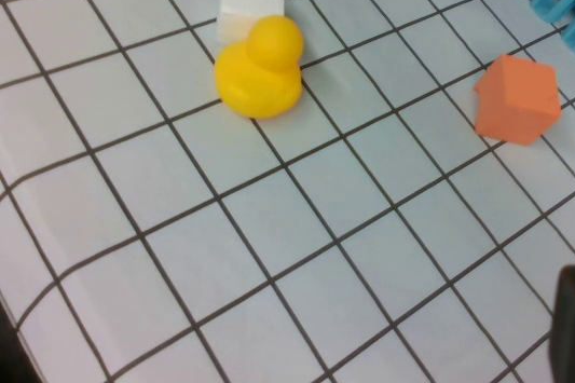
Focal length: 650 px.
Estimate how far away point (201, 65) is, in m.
0.354
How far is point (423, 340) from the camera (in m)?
0.313
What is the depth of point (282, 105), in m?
0.340
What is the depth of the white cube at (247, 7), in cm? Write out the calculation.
True size ≈ 3.5 cm
Edges: (219, 7), (284, 7)
Size in pixels = 284 - 219 = 65 px
Depth = focal length * true size / size in pixels = 650 * 3.5 / 65 = 35.0 cm
